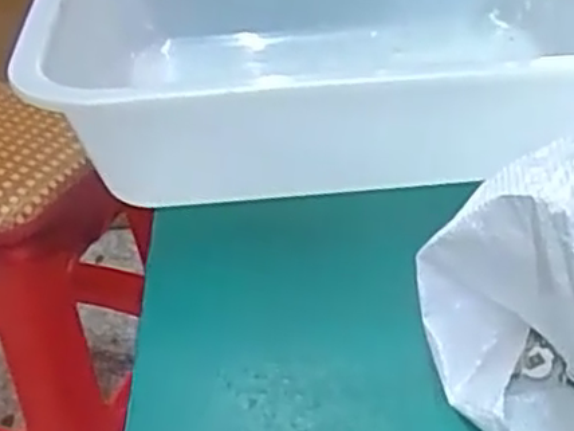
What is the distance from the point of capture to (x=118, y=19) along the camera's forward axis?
0.666 metres

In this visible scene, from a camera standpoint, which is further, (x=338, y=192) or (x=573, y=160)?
(x=338, y=192)

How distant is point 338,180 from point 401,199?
0.041m

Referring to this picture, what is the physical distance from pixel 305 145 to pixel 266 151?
0.070ft

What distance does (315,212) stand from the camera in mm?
510

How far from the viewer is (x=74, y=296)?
1464 mm

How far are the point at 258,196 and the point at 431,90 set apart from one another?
0.410ft

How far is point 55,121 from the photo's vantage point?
3.456 feet

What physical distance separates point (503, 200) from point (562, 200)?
3.1 centimetres

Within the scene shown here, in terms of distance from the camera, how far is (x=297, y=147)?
18.37 inches

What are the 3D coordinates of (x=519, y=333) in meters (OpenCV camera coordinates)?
(0.103, 0.052, 0.380)

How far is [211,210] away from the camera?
1.672ft

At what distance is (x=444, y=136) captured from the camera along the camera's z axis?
0.465m

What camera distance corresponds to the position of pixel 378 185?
1.642 ft

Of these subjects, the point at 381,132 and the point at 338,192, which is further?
the point at 338,192

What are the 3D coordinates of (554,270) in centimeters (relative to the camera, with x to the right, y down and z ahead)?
(9.4, 1.9, 30.0)

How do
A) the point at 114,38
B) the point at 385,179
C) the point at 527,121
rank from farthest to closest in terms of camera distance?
the point at 114,38 → the point at 385,179 → the point at 527,121

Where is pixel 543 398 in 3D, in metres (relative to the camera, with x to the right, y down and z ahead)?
(0.111, 0.079, 0.369)

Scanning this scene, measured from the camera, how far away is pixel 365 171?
0.489m

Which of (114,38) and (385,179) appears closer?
(385,179)

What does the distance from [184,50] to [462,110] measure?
29.8 centimetres

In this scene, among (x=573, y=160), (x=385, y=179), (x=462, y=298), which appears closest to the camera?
(x=573, y=160)

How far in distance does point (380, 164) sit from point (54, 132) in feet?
2.193
